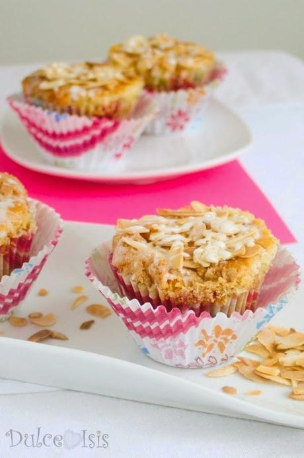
Operator: What depth does the camera see the toasted almond flake at pixel [275, 378] at, in cm? Round it. Number only.
Robot: 48
Operator: Depth estimate for the spot at [43, 358], please. In cm, please. Round it. Number only.
Robot: 48
Operator: Which is nearer in depth, the spot at [287, 210] or the scattered almond slice at pixel [223, 371]?
Robot: scattered almond slice at pixel [223, 371]
Operator: What's the range from the camera to the muffin at pixel [194, 258], in cm? Round it. Number only.
Robot: 50
